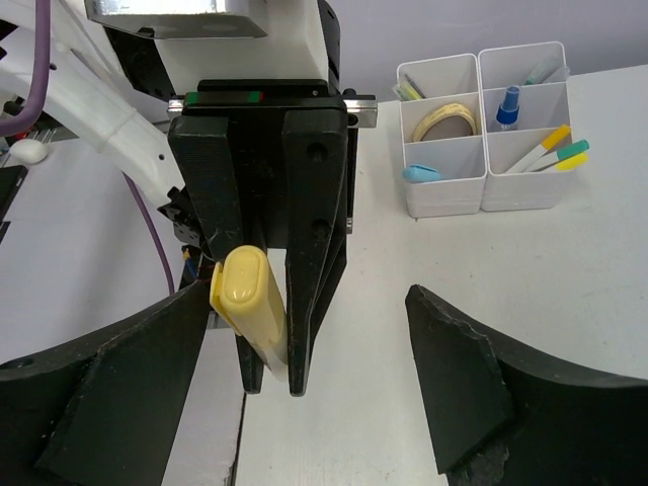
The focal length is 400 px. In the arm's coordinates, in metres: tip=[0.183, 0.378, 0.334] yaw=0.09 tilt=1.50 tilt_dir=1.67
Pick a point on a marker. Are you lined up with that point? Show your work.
Marker: pixel (246, 299)
Going straight down, the gripper lands at: (373, 440)
Offset right in the image ≈ -0.011 m
Offset up in the image ≈ -0.018 m, ignoring height (the point only appears above the landing spot because of the viewpoint)
Image right, in the arm's axes = (cos(yaw), sin(yaw)) = (cos(0.09), sin(0.09)) = (0.996, 0.090)
Image up, in the arm's axes = (-sin(yaw), cos(yaw)) = (-0.090, 0.996)
Move = offset right × image right + offset up × image up = -0.011 × (0.996, 0.090) + (-0.018) × (-0.090, 0.996) = (-0.009, -0.019) m
New position = tip + move = (0.183, 0.378) + (-0.009, -0.019) = (0.174, 0.359) m
Distance to move = √((-0.009)² + (-0.019)²) = 0.021 m
Lined up (within 0.02 m)? 0.021 ≥ 0.02, so no
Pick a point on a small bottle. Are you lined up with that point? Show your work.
Small bottle: pixel (506, 106)
Going straight down, the gripper lands at: (373, 440)
Offset right in the image ≈ 0.183 m
Offset up in the image ≈ 0.316 m
Image right, in the arm's axes = (cos(yaw), sin(yaw)) = (cos(0.09), sin(0.09)) = (0.996, 0.090)
Image up, in the arm's axes = (-sin(yaw), cos(yaw)) = (-0.090, 0.996)
Move = offset right × image right + offset up × image up = 0.183 × (0.996, 0.090) + 0.316 × (-0.090, 0.996) = (0.154, 0.331) m
New position = tip + move = (0.183, 0.378) + (0.154, 0.331) = (0.337, 0.709) m
Distance to move = √(0.154² + 0.331²) = 0.365 m
Lined up (within 0.02 m)? 0.365 ≥ 0.02, so no
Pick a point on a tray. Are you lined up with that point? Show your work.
Tray: pixel (446, 197)
Going straight down, the gripper lands at: (373, 440)
Offset right in the image ≈ 0.112 m
Offset up in the image ≈ 0.261 m
Image right, in the arm's axes = (cos(yaw), sin(yaw)) = (cos(0.09), sin(0.09)) = (0.996, 0.090)
Image up, in the arm's axes = (-sin(yaw), cos(yaw)) = (-0.090, 0.996)
Move = offset right × image right + offset up × image up = 0.112 × (0.996, 0.090) + 0.261 × (-0.090, 0.996) = (0.088, 0.270) m
New position = tip + move = (0.183, 0.378) + (0.088, 0.270) = (0.271, 0.648) m
Distance to move = √(0.088² + 0.270²) = 0.284 m
Lined up (within 0.02 m)? 0.284 ≥ 0.02, so no
